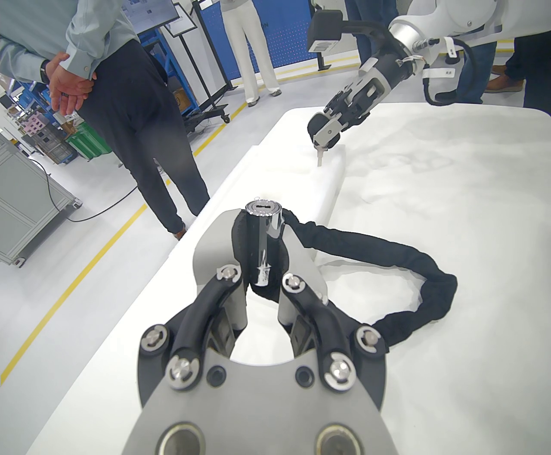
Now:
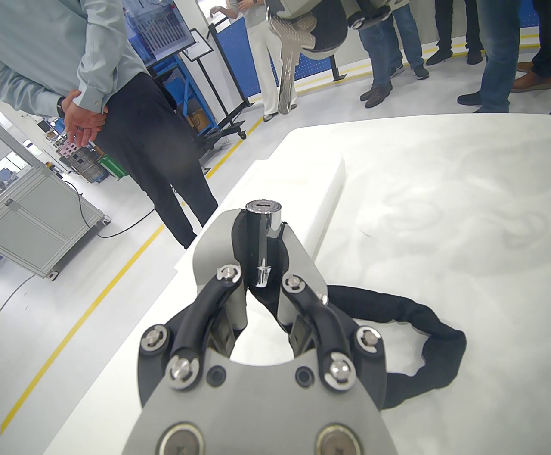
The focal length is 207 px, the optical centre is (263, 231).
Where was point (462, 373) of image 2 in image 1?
[457, 310]
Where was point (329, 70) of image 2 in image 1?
[315, 59]
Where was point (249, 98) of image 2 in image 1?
[232, 81]
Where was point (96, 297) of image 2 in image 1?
[70, 284]
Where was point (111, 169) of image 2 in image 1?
[80, 150]
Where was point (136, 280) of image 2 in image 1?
[114, 265]
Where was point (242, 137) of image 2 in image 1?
[226, 121]
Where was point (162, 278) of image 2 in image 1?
[144, 262]
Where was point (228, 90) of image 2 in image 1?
[211, 71]
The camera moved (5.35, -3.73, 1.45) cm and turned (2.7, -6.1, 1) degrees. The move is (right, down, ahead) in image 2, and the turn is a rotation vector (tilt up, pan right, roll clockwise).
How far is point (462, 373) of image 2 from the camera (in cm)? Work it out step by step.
Match in image 1: (457, 310)
Lens distortion: too large to triangulate
Estimated depth ≈ 16.7 cm
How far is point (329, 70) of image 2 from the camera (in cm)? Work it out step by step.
Match in image 1: (315, 59)
Lens distortion: too large to triangulate
Estimated depth ≈ 270.7 cm
